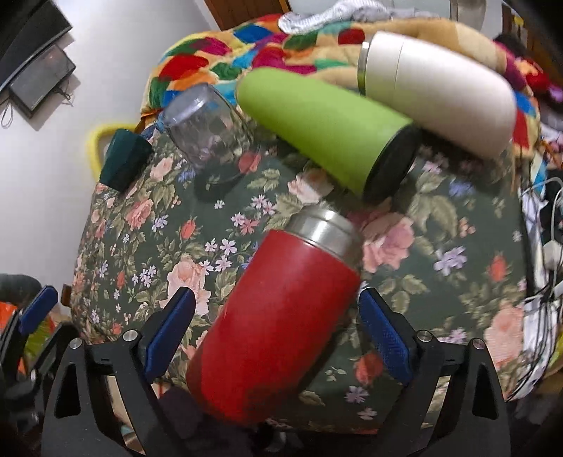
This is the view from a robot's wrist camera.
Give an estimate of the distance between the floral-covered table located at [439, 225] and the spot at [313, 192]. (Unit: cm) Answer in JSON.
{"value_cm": 10.4}
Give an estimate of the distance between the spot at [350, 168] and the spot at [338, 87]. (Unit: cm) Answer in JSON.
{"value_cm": 7.1}
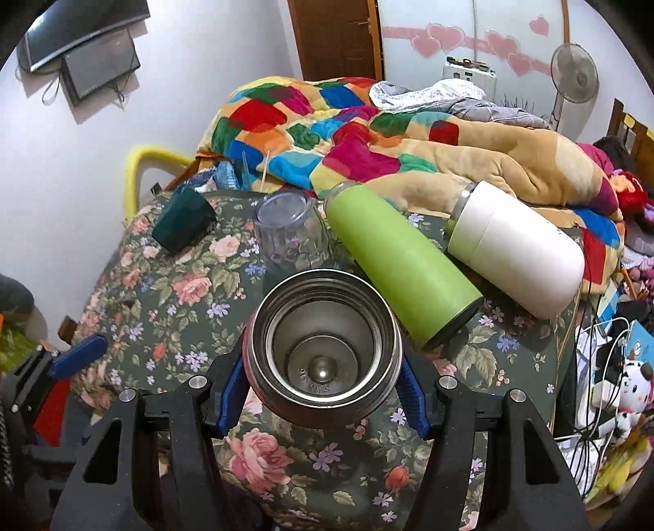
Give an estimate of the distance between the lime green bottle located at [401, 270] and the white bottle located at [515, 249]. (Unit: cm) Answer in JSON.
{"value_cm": 10.3}
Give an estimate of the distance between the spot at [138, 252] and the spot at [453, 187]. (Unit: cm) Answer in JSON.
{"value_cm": 65.9}
